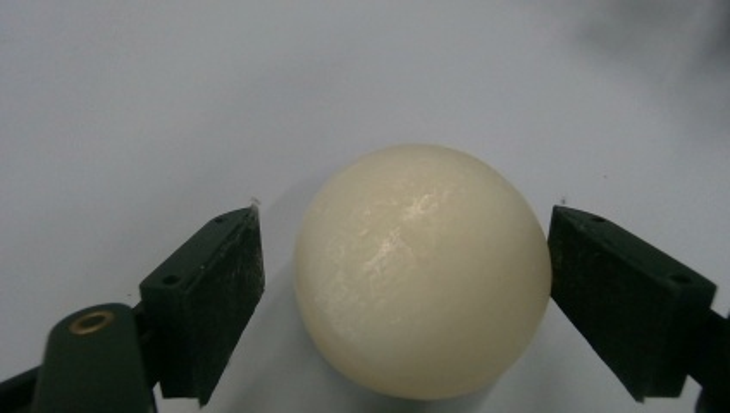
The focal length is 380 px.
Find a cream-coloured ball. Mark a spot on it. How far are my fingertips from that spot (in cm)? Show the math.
Where the fingertips would meet: pixel (397, 231), depth ≈ 11.4 cm
Cream-coloured ball: pixel (424, 257), depth ≈ 8.9 cm
Forward = object depth - fingertip depth = 8.9 - 11.4 = -2.5 cm
Right of the fingertips ≈ 0.5 cm
Down from the fingertips ≈ 0.5 cm
Straight-line distance = √(forward² + right² + down²) = √((-2.5)² + 0.5² + 0.5²) = 2.6 cm
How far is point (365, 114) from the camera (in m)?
0.149
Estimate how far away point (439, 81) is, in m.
0.157
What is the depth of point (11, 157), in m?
0.137
